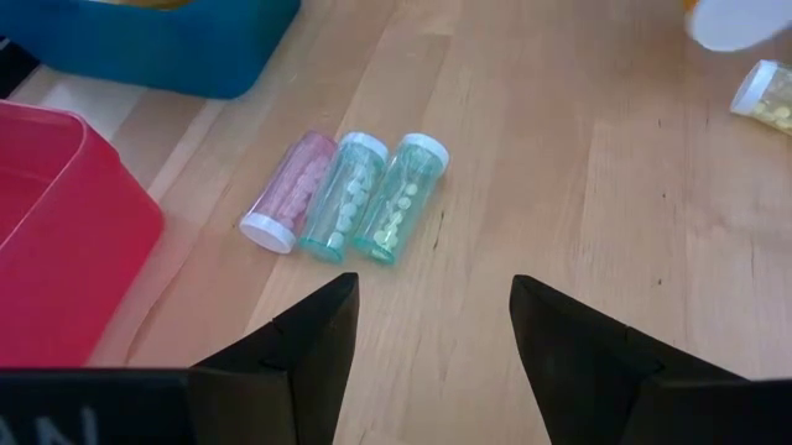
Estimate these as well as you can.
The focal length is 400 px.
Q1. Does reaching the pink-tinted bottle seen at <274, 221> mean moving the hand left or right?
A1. left

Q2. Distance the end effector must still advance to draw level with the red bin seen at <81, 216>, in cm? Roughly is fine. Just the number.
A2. 6

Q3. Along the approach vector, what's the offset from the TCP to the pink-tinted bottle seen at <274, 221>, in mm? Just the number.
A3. 80

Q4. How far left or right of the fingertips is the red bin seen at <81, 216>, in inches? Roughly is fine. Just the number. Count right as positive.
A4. -6

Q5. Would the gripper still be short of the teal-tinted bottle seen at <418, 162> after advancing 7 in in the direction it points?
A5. No.

